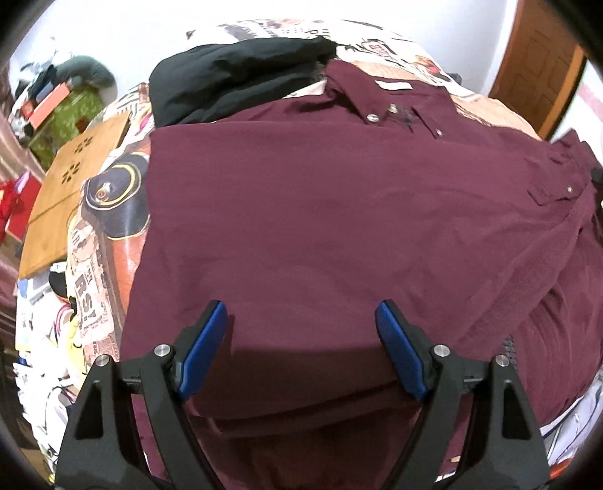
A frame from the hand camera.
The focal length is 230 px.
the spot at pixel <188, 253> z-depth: 14.5 cm.
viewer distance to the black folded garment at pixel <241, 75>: 23.6 cm.
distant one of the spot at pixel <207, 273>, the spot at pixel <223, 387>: The spot at pixel <207, 273>.
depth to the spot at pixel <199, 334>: 8.0 cm.
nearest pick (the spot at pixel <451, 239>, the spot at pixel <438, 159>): The spot at pixel <451, 239>.
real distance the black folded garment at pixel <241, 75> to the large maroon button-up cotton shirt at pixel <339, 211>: 23.8 cm.
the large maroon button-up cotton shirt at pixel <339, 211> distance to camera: 15.2 cm.
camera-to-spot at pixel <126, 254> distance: 17.2 cm.
